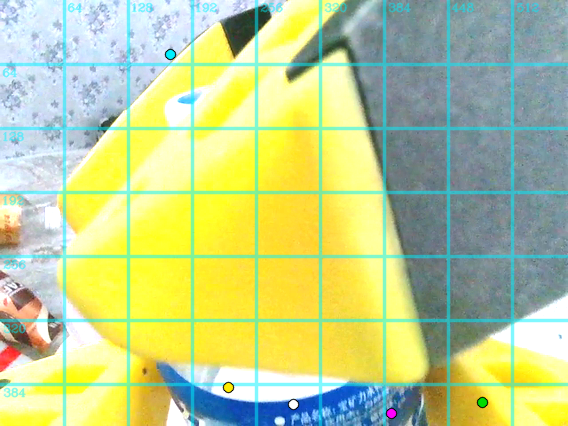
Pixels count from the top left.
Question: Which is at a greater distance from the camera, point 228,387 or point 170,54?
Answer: point 170,54

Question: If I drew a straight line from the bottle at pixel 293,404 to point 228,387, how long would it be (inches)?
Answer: roughly 0.5 inches

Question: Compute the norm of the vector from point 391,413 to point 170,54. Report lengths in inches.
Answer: roughly 29.3 inches

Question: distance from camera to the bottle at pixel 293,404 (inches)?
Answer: roughly 2.3 inches

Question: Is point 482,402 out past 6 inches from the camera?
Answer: no

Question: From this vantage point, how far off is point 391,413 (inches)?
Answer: roughly 2.7 inches

